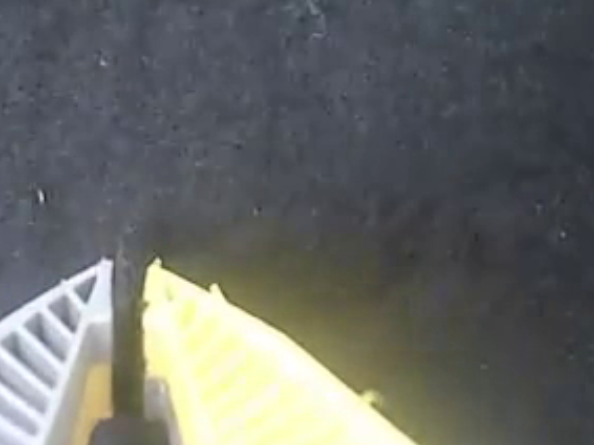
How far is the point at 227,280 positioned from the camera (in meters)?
0.14

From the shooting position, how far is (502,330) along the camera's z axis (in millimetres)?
140

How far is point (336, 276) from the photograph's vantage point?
13.8 cm

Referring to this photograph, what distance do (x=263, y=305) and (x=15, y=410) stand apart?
48 mm

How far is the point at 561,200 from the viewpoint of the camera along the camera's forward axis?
0.14 metres

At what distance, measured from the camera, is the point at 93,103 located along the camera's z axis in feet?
0.44

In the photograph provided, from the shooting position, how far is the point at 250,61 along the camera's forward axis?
13.7cm

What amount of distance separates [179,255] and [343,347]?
0.087 feet

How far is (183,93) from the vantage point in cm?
13.6

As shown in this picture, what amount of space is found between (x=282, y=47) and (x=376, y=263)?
34 mm

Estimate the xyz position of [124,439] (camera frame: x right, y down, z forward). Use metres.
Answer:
(-0.023, 0.029, 0.130)

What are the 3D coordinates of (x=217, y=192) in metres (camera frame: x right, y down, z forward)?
(-0.011, -0.004, 0.137)

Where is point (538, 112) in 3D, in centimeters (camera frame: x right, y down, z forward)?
(3.5, -1.6, 14.0)

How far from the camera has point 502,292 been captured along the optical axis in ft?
0.46

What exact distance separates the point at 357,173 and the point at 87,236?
40 mm

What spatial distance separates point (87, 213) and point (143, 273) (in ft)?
0.04

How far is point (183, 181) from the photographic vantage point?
13.6cm
